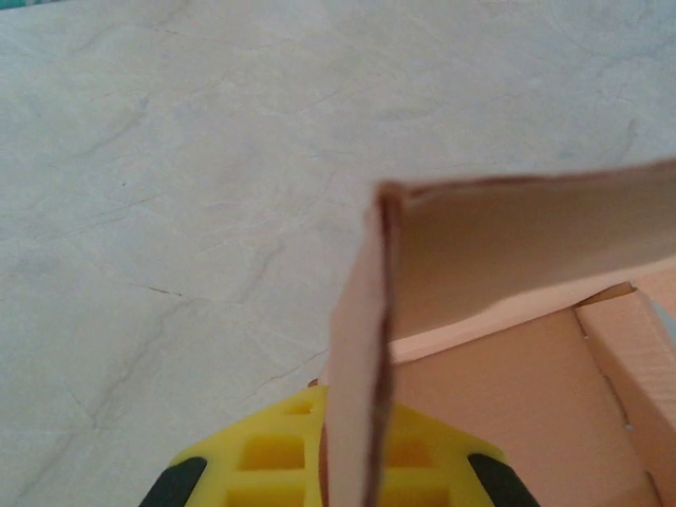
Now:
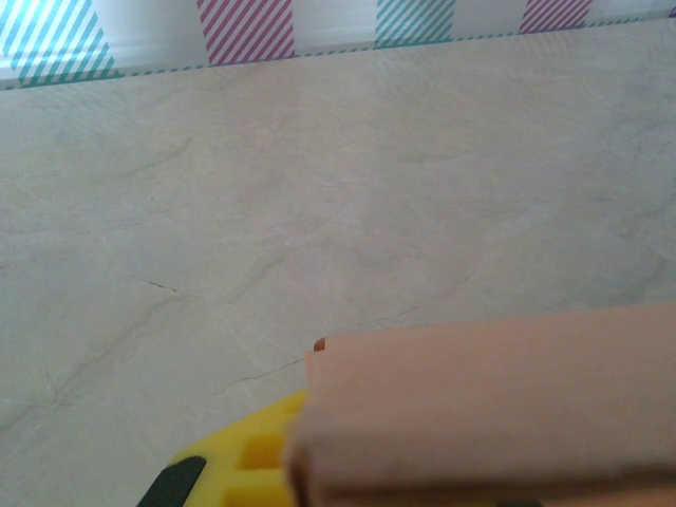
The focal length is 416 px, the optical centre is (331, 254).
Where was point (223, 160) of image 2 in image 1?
[191, 128]
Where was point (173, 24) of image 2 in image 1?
out of view
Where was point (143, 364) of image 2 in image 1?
[171, 378]
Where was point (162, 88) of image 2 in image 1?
[89, 24]
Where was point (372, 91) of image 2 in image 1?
[337, 23]
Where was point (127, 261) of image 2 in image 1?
[119, 266]
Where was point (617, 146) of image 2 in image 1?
[581, 89]
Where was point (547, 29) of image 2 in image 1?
out of view
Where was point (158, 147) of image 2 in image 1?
[111, 114]
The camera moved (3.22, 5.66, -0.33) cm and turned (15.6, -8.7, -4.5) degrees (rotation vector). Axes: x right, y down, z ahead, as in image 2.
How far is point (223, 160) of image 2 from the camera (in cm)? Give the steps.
In image 1: (191, 128)
Lens distortion: small
Corrected for the turn = (191, 128) rotated by (-15.6, 8.7, 4.5) degrees = (268, 240)
Parallax in y = 240 - 160 = 80 px
Pixels from centre = 240 - 254 = -14 px
Depth = (focal length * move down - pixels from centre * move ahead) / parallax = (416 * 5.66 - (-14) * (-0.33)) / 80 = (2354.56 - 4.62) / 80 = 2349.94 / 80 = 29.4 cm
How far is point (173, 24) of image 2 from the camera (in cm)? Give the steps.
In image 1: out of view, so can't triangulate
Estimated depth ~ 38.1 cm
